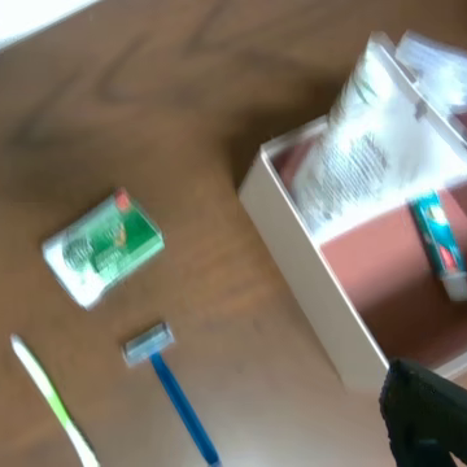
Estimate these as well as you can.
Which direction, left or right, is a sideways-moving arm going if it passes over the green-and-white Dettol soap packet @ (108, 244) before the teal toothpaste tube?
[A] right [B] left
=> A
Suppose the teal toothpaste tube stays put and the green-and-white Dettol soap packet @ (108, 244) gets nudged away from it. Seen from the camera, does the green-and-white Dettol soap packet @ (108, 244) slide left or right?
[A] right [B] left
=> B
